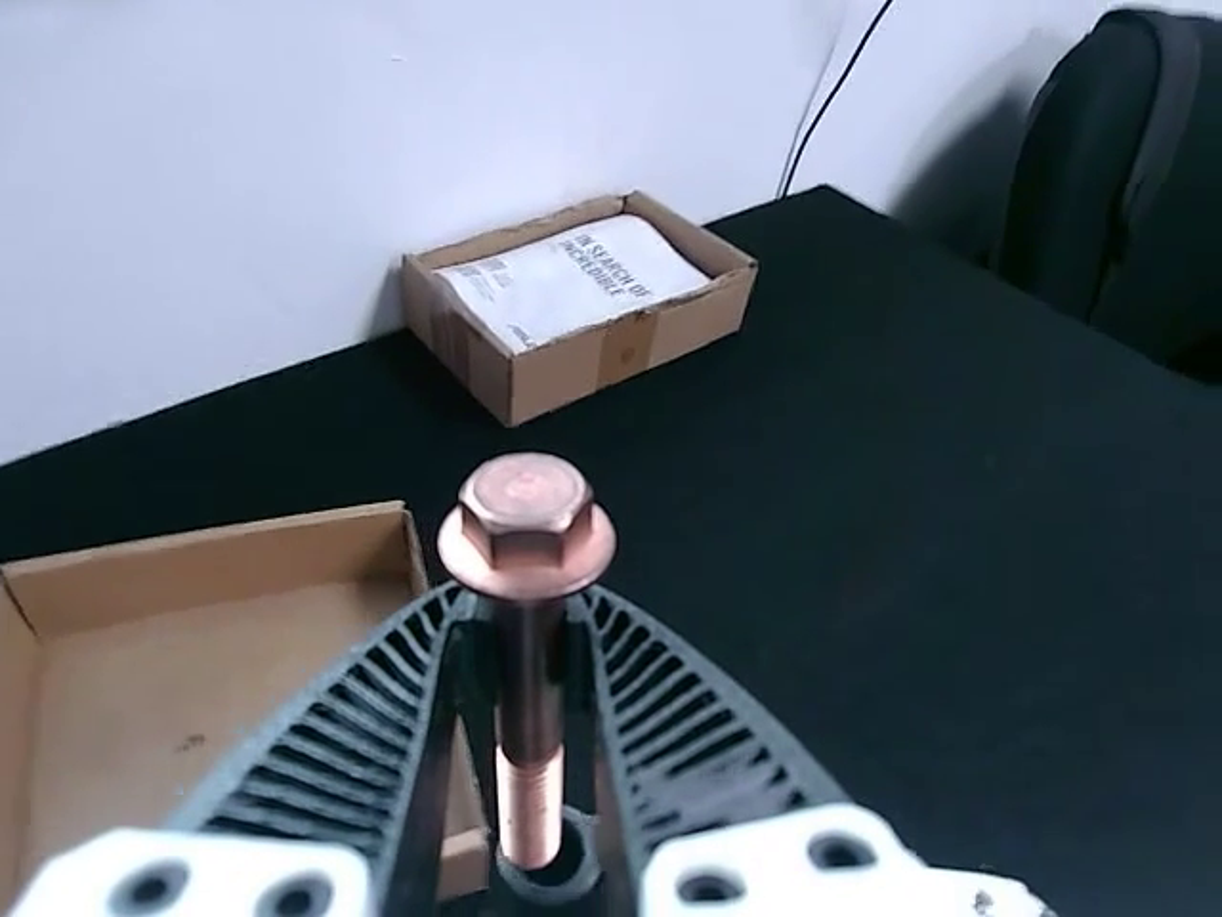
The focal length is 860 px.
<question>If the long copper-coloured hex-head bolt at pixel [527, 539] stays put, does the cardboard box at pixel [531, 383] need a nudge closer to the camera or farther from the camera to meet it?
1. farther
2. closer</question>
<answer>2.</answer>
<question>In image coordinates, must the long copper-coloured hex-head bolt at pixel [527, 539] move up or down to reach the cardboard box at pixel [531, 383]?
1. up
2. down</question>
<answer>1.</answer>
